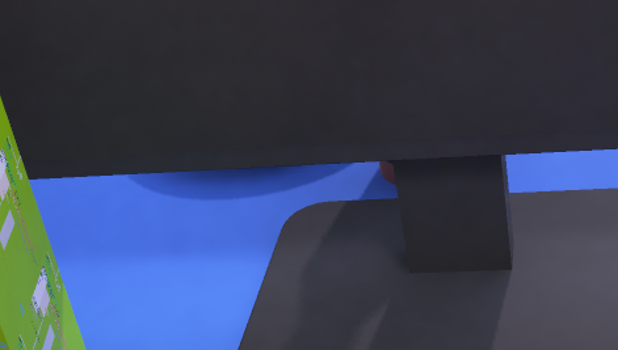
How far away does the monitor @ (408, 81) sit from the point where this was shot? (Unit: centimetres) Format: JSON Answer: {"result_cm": 57.5}
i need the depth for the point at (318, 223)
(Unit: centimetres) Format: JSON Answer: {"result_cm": 70.5}
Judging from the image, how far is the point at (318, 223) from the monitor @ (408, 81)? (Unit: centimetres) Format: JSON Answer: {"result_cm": 15.5}
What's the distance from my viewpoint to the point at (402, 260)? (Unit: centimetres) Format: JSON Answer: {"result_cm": 65.8}
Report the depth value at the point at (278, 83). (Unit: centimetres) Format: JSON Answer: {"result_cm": 58.8}
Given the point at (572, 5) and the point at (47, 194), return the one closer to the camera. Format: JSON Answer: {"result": "point at (572, 5)"}
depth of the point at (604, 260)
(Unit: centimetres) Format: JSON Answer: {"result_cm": 62.6}
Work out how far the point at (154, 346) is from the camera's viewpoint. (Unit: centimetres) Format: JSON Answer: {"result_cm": 64.5}
